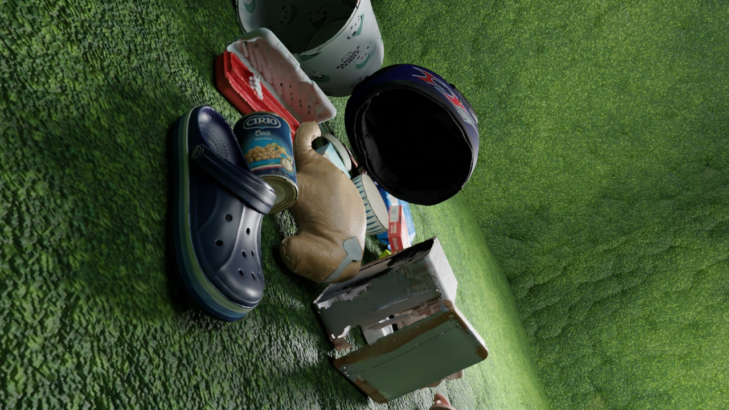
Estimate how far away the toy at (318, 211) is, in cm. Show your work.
Edges: (317, 123), (297, 274)
Physical size ~ 21.0 cm
Apparent size = sqrt((317 - 297)**2 + (274 - 123)**2) = 152 px
Focal length ~ 520 px
Depth = focal length * physical size / apparent size = 520 * 21.0 / 152 = 71.8 cm
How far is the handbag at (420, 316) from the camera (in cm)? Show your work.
Edges: (413, 310), (441, 383)
Physical size ~ 15.2 cm
Apparent size = sqrt((441 - 413)**2 + (383 - 310)**2) = 78 px
Depth = focal length * physical size / apparent size = 520 * 15.2 / 78 = 101.3 cm
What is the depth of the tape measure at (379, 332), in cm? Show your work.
Edges: (363, 336), (391, 324)
Physical size ~ 4.8 cm
Apparent size = sqrt((391 - 363)**2 + (336 - 324)**2) = 30 px
Depth = focal length * physical size / apparent size = 520 * 4.8 / 30 = 83.2 cm
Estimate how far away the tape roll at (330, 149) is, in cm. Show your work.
Edges: (319, 136), (351, 160)
Physical size ~ 7.2 cm
Apparent size = sqrt((351 - 319)**2 + (160 - 136)**2) = 40 px
Depth = focal length * physical size / apparent size = 520 * 7.2 / 40 = 93.6 cm
